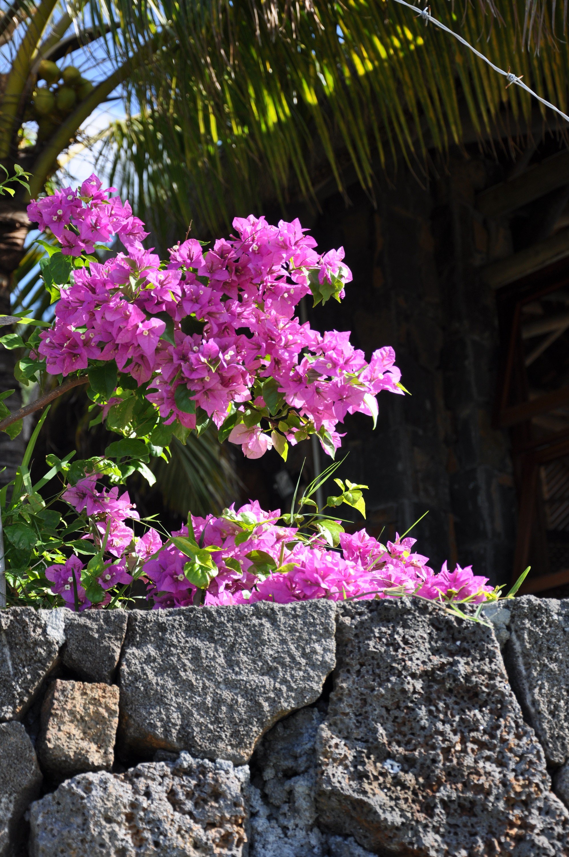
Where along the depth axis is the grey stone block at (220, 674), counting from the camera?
The depth of the grey stone block at (220, 674) is 6.9 feet.

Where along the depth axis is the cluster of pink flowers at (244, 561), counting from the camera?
The depth of the cluster of pink flowers at (244, 561) is 7.6 feet.

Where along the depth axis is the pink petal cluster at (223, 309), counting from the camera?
The depth of the pink petal cluster at (223, 309) is 7.3 feet.

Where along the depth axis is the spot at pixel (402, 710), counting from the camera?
The depth of the spot at pixel (402, 710) is 6.9 feet.

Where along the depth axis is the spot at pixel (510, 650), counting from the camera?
The depth of the spot at pixel (510, 650) is 7.2 feet.

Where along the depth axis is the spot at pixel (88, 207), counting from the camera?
The depth of the spot at pixel (88, 207) is 7.7 feet.

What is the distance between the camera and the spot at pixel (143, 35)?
Measured from the camera, the spot at pixel (143, 35) is 11.4 feet away.

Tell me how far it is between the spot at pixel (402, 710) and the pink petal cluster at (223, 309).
A string stretched from the spot at pixel (402, 710) to the pink petal cluster at (223, 309) would measure 2.3 feet.

